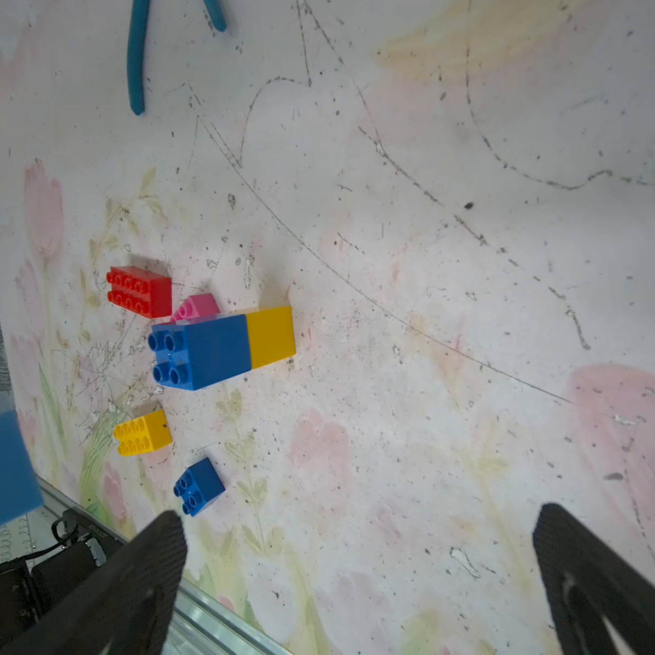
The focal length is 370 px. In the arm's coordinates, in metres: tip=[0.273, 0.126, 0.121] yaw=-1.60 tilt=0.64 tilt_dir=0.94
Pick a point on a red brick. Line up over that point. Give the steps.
Red brick: at (139, 293)
Where the gripper would land: (470, 404)
Gap right in the image ~ -0.264 m
Gap up in the image ~ 0.045 m
Image right, in the arm's axes = (cos(yaw), sin(yaw)) = (cos(-1.60), sin(-1.60)) = (-0.029, -1.000)
Image up, in the arm's axes = (-sin(yaw), cos(yaw)) = (1.000, -0.029)
Move = gap right * image right + gap up * image up = -0.264 * (-0.029, -1.000) + 0.045 * (1.000, -0.029) = (0.053, 0.263) m
Goal = tip + move = (0.273, 0.126) + (0.053, 0.263) = (0.326, 0.389) m
Length of the move = sqrt(0.053**2 + 0.263**2) = 0.268 m
Already lined up (within 0.02 m)? 0.268 >= 0.02, so no
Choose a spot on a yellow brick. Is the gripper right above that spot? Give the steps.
Yellow brick: at (141, 434)
Where the gripper would land: (470, 404)
Gap right in the image ~ -0.298 m
Gap up in the image ~ -0.079 m
Image right, in the arm's axes = (cos(yaw), sin(yaw)) = (cos(-1.60), sin(-1.60)) = (-0.029, -1.000)
Image up, in the arm's axes = (-sin(yaw), cos(yaw)) = (1.000, -0.029)
Move = gap right * image right + gap up * image up = -0.298 * (-0.029, -1.000) + (-0.079) * (1.000, -0.029) = (-0.070, 0.300) m
Goal = tip + move = (0.273, 0.126) + (-0.070, 0.300) = (0.203, 0.426) m
Length of the move = sqrt((-0.070)**2 + 0.300**2) = 0.308 m
Lined up (within 0.02 m)? 0.308 >= 0.02, so no
